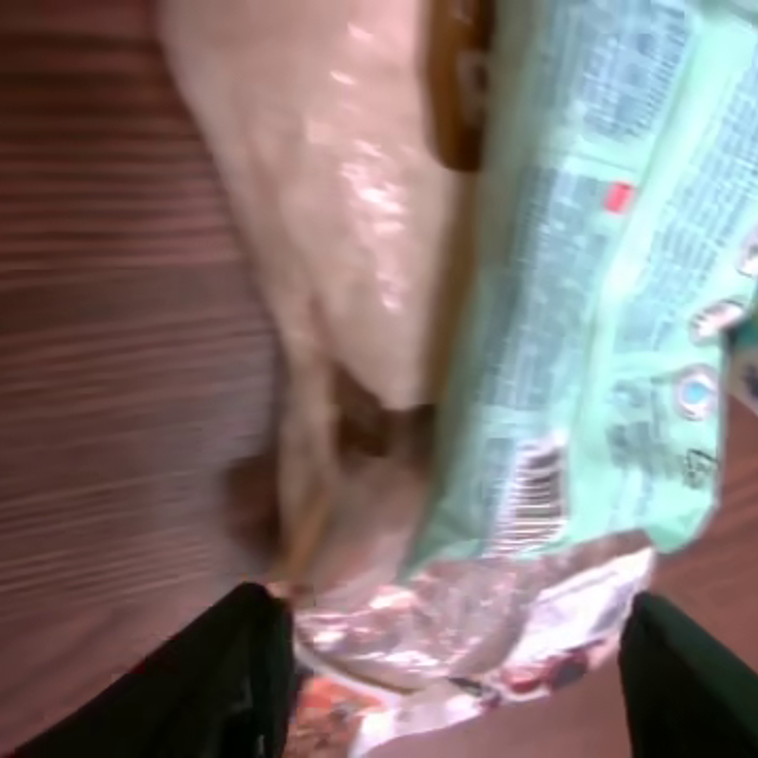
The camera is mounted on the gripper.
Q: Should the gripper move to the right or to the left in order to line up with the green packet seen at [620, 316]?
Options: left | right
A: right
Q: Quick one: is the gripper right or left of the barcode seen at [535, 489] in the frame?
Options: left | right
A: left
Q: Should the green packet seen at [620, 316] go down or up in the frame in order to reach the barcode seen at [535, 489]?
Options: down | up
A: down
